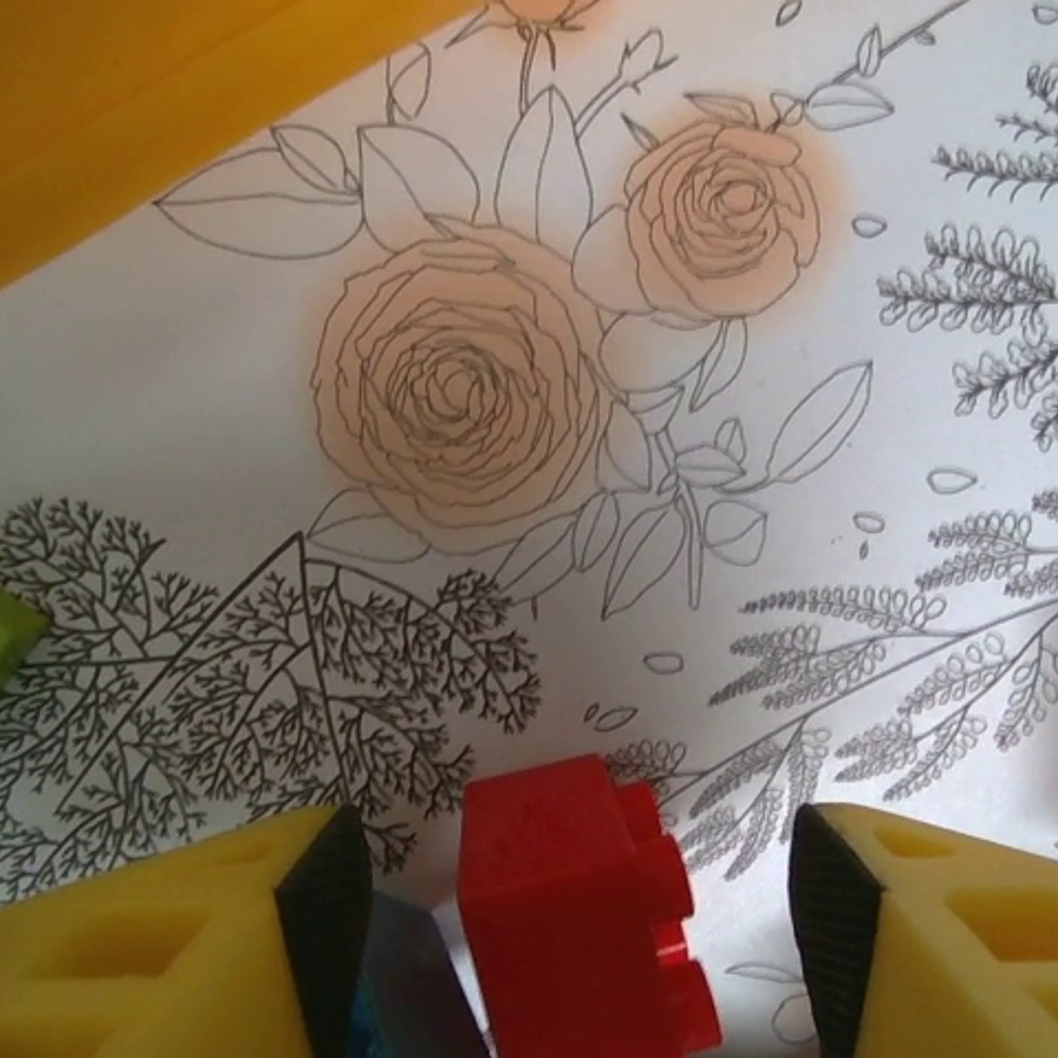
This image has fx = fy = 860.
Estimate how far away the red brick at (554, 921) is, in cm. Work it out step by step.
True size: about 2.5 cm
Edge pixels: (466, 939), (691, 895)
Apparent size = sqrt((691 - 466)^2 + (939 - 895)^2) = 229 px
Distance = focal length * true size / apparent size = 860 * 2.5 / 229 = 9.4 cm
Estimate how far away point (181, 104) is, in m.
0.11
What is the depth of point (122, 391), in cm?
11.0
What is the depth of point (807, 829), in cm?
8.8
